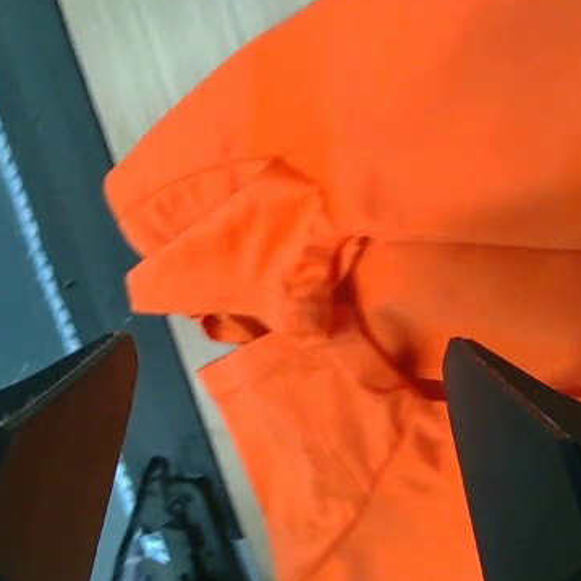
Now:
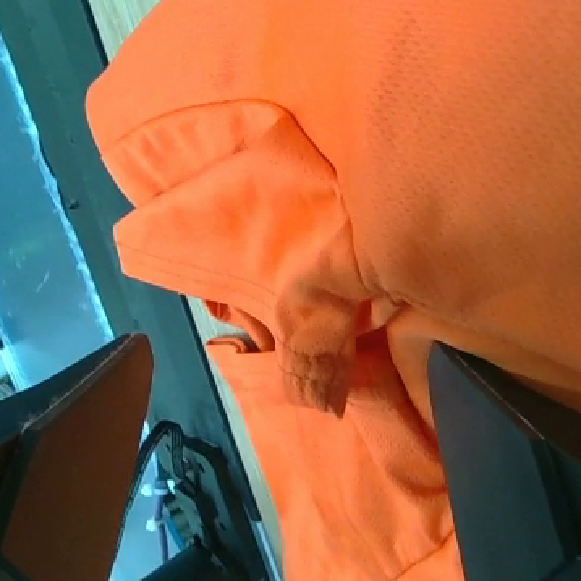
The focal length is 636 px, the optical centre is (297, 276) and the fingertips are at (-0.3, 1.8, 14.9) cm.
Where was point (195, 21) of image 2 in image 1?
[202, 117]
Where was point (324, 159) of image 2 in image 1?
[303, 177]
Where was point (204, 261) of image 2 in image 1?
[206, 281]
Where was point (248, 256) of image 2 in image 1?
[243, 267]
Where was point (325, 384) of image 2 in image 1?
[315, 314]
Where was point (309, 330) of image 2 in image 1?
[303, 281]
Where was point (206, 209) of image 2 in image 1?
[211, 236]
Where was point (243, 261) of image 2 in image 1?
[239, 272]
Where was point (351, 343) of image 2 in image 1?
[330, 290]
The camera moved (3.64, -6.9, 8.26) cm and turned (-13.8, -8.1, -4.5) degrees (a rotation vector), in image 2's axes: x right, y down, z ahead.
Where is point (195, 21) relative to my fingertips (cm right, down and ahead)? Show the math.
Same point in image 1: (202, 117)
Lens distortion: small
With the camera's turn undone = (202, 117) rotated by (13.8, 8.1, 4.5) degrees = (308, -61)
Parallax in x = 308 - 195 = 113 px
Pixels from centre = 308 - 297 = 11 px
Depth = (focal length * move right - pixels from centre * move ahead) / parallax = (636 * 3.64 - 11 * 8.26) / 113 = (2315.04 - 90.86) / 113 = 2224.18 / 113 = 19.7 cm
Right of the camera = (x - centre x) * depth / focal length = (195 - 297) * 19.7 / 636 = -3.2 cm
Down from the camera = (y - centre y) * depth / focal length = (21 - 276) * 19.7 / 636 = -7.9 cm
Offset = (right, down, depth) - fingertips = (-3.2, -7.9, 19.7) - (-0.3, 1.8, 14.9) = (-2.9, -9.7, 4.8) cm
Would closing now pinch that exact spot? no
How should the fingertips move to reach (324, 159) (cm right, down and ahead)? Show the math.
Same point in image 1: (303, 177)
Lens distortion: small
With the camera's turn undone = (303, 177) rotated by (13.8, 8.1, 4.5) degrees = (413, 13)
Parallax in y = 13 - 159 = -146 px
Pixels from centre = 13 - 276 = -263 px
Depth = (focal length * move down - pixels from centre * move ahead) / parallax = (636 * (-6.9) - (-263) * 8.26) / (-146) = (-4388.4 - (-2172.38)) / (-146) = -2216.02 / (-146) = 15.2 cm
Right of the camera = (x - centre x) * depth / focal length = (324 - 297) * 15.2 / 636 = 0.6 cm
Down from the camera = (y - centre y) * depth / focal length = (159 - 276) * 15.2 / 636 = -2.8 cm
Offset = (right, down, depth) - fingertips = (0.6, -2.8, 15.2) - (-0.3, 1.8, 14.9) = (0.9, -4.6, 0.3) cm
Would closing now pinch that exact spot? no
